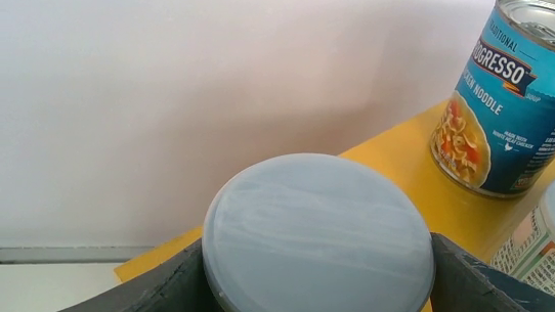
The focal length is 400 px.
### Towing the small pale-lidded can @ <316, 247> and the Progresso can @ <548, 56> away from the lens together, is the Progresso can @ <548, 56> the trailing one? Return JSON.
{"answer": "no"}

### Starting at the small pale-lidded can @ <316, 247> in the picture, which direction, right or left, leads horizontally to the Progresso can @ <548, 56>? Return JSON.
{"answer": "right"}

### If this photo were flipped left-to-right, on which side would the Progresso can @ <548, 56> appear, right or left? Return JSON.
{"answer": "left"}

